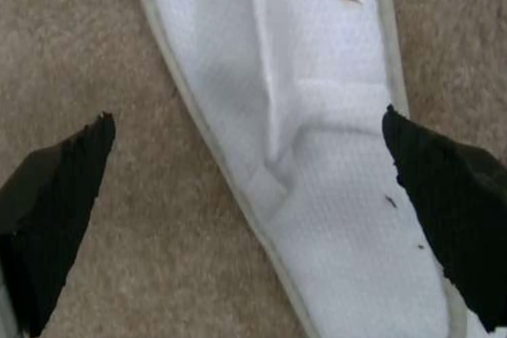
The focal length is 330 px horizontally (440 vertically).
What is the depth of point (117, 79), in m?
0.198
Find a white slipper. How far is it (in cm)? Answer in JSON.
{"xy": [304, 85], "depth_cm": 16.3}
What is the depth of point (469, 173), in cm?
8.5
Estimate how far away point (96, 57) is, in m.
0.197
